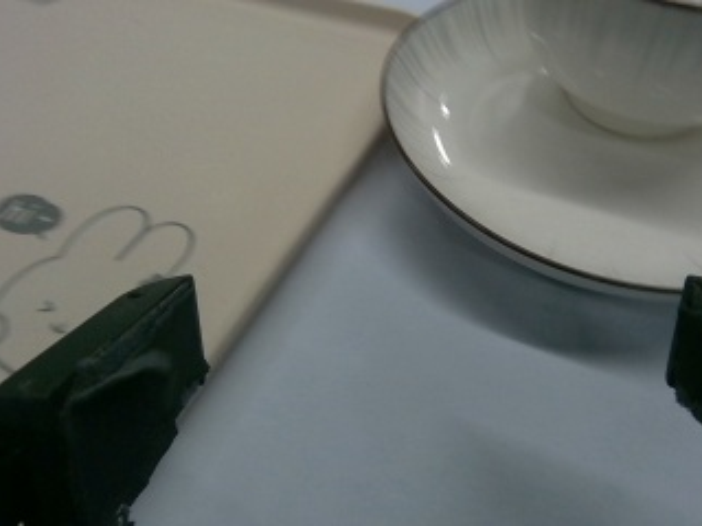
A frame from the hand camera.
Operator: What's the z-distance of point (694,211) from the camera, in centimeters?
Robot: 16.4 cm
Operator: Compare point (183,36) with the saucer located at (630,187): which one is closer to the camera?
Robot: the saucer located at (630,187)
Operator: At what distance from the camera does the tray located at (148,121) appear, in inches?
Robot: 9.1 in
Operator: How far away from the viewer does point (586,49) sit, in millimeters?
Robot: 148 mm
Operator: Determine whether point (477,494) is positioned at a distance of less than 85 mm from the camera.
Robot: nope
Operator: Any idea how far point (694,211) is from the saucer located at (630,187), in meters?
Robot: 0.023 m
